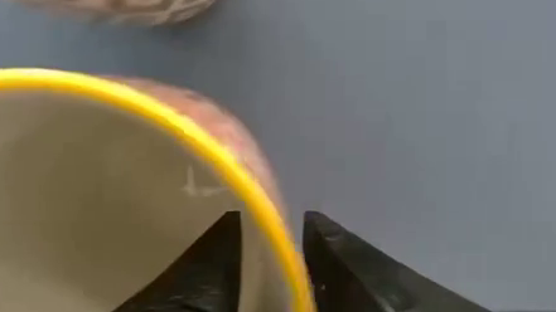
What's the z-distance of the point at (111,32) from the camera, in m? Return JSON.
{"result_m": 0.166}
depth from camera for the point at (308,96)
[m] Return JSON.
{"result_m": 0.166}
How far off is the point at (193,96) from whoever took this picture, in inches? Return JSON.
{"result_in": 6.3}
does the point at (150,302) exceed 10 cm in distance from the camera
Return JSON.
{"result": false}
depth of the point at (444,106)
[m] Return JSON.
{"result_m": 0.164}
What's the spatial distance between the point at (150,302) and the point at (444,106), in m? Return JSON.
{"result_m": 0.139}
